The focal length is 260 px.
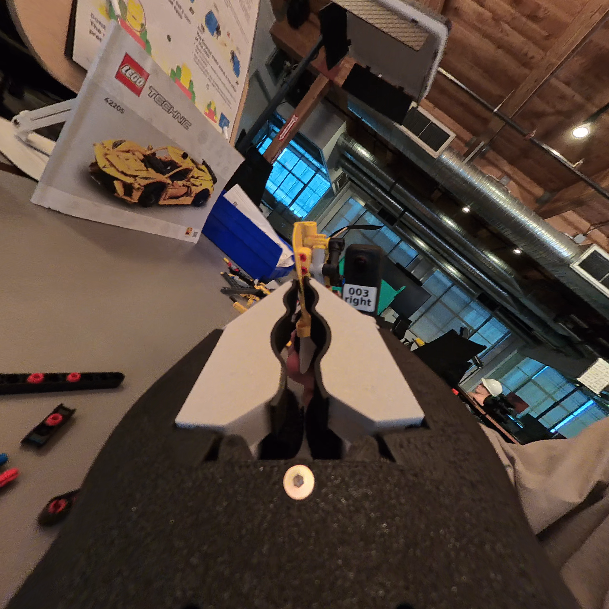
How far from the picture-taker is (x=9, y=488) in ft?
0.35

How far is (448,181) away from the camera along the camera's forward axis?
3.42 meters

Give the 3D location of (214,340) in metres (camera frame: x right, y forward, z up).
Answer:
(-0.032, 0.090, -0.013)

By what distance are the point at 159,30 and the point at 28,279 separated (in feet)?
1.13

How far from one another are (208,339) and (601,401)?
722.7 centimetres

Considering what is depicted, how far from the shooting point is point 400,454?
0.06 metres

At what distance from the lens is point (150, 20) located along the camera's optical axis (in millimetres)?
303

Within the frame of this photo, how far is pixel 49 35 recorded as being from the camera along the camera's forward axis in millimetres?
231

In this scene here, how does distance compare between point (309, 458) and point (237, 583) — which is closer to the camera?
point (237, 583)

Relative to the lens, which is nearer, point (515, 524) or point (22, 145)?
point (515, 524)

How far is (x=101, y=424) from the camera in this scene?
15.0cm

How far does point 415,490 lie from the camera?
0.05 metres

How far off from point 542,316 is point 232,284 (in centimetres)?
600.1

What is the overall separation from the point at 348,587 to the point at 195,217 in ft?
1.75

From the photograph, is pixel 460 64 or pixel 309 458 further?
pixel 460 64

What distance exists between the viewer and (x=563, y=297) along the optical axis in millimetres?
4319

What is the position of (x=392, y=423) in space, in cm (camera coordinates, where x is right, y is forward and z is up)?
(2.2, 6.4, -3.0)

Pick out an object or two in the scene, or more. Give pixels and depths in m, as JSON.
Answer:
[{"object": "small yellow brick assembly", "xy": [304, 250], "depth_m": 0.140}, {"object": "blue bin", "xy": [244, 240], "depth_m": 0.596}, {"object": "instruction booklet", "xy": [132, 158], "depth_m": 0.308}, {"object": "grey table", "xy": [115, 296], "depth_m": 0.241}]
